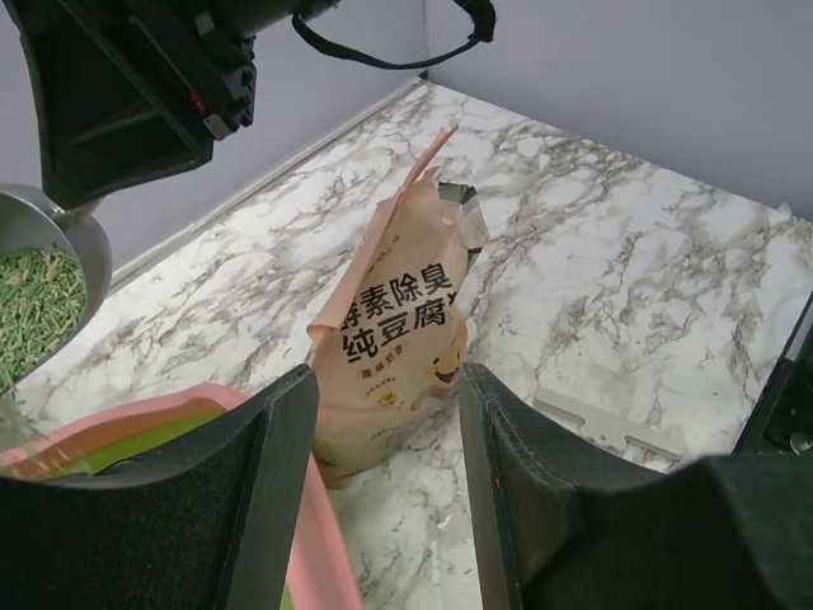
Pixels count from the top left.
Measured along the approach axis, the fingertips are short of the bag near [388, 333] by sixteen centimetres.
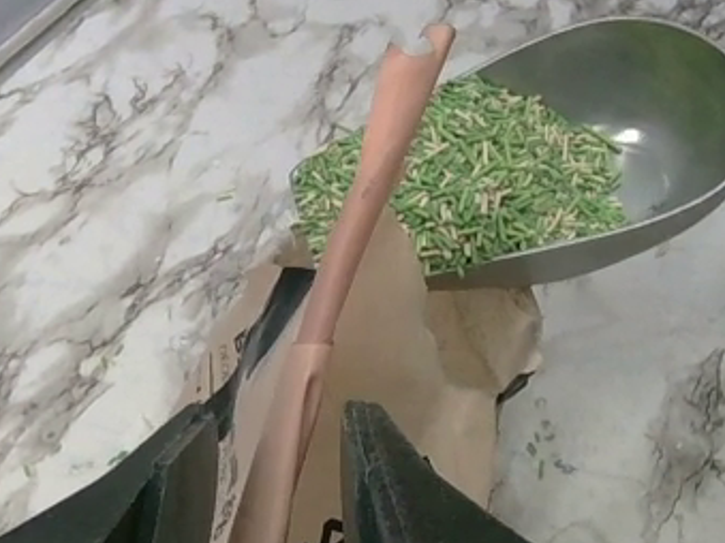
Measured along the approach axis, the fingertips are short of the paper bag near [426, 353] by four centimetres.
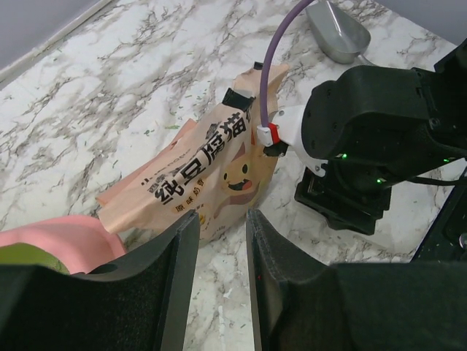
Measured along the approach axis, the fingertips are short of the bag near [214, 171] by twelve centimetres.
